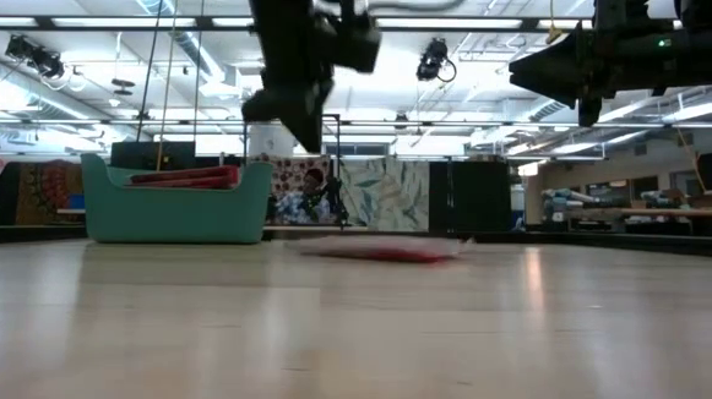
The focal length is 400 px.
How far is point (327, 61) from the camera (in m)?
0.358
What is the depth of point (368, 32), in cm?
36.6
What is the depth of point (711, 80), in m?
0.383
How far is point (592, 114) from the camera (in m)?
0.469
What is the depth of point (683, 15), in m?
0.408
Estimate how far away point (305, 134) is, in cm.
41.1
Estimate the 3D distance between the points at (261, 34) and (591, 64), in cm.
32.8
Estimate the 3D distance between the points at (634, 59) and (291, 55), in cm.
33.9
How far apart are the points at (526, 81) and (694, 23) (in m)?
0.156
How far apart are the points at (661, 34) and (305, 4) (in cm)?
35.0
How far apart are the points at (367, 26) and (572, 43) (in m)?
0.224
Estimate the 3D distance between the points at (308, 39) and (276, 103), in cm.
7.6
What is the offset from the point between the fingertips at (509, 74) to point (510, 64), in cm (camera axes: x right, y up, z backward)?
-0.5, 0.8, 1.3
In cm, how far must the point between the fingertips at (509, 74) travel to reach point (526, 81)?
2.2
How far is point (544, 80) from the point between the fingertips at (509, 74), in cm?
4.0
